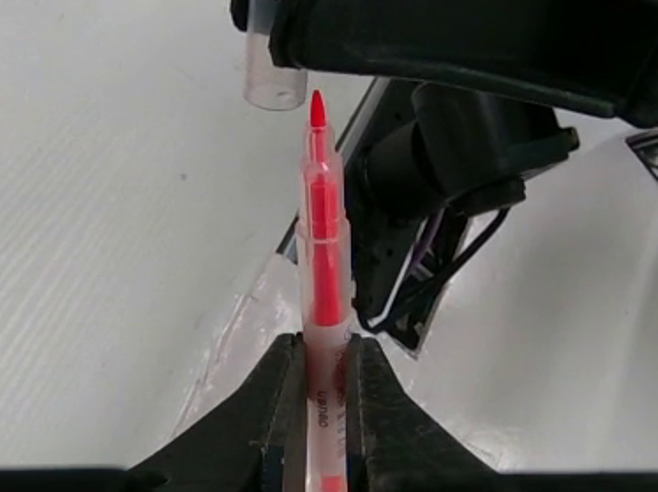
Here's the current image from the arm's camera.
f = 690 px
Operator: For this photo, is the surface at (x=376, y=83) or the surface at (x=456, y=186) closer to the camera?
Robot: surface at (x=456, y=186)
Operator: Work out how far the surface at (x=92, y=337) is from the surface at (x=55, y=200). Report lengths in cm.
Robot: 7.5
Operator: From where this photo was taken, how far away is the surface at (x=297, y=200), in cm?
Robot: 45.7
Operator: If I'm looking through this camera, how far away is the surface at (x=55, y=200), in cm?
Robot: 37.1
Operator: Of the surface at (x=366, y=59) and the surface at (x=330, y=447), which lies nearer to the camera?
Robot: surface at (x=366, y=59)
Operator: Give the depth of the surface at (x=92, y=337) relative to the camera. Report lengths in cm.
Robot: 36.4
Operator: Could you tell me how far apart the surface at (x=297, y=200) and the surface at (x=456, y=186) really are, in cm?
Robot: 11.4
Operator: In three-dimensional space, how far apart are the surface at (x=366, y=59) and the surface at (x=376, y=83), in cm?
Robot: 42.4
